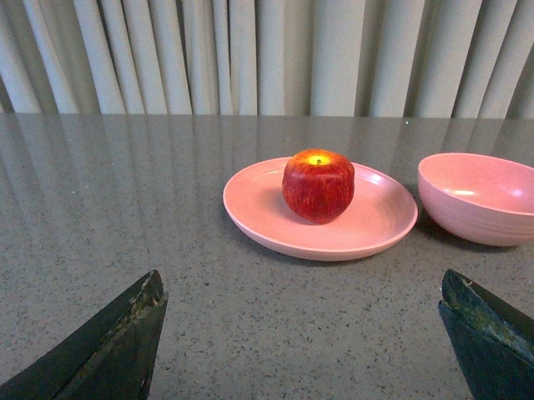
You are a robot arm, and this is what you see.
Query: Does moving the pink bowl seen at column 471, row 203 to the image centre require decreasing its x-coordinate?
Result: yes
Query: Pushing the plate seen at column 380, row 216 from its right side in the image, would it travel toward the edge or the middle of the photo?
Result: the middle
